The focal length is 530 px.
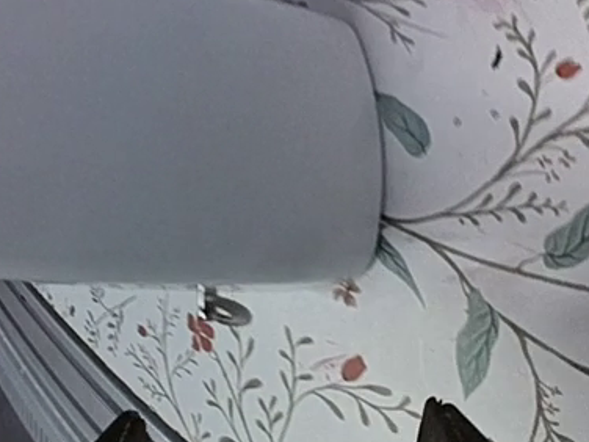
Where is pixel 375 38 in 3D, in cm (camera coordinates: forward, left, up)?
(15.8, -2.5, 5.6)

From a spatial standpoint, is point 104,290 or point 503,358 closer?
point 503,358

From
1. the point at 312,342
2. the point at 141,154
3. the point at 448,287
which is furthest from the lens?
the point at 312,342

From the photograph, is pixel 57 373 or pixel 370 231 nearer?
pixel 370 231

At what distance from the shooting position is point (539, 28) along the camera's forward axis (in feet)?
0.400

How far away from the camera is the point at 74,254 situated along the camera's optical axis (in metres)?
0.117

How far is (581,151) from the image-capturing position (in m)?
0.117

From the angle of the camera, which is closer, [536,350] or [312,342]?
[536,350]

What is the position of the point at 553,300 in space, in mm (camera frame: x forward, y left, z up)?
(123, -65, -21)

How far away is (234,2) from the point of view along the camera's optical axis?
0.447ft

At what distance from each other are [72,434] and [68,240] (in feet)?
0.884

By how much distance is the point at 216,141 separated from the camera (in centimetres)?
12.8

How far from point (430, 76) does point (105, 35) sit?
3.51 inches

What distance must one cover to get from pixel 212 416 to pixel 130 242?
0.125 meters

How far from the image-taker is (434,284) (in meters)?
0.147

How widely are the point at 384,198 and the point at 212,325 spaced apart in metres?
0.097

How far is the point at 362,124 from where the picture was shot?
0.495 feet

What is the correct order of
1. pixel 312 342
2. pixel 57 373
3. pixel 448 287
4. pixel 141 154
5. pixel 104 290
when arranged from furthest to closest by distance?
pixel 57 373 > pixel 104 290 > pixel 312 342 > pixel 448 287 > pixel 141 154

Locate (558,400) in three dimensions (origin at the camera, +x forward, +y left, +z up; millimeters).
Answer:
(121, -67, -47)

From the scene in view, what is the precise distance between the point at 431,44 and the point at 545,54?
0.035 metres

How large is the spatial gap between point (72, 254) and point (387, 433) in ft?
0.353

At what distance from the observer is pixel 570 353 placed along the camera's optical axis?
0.120 meters

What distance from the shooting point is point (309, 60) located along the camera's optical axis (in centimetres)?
14.4
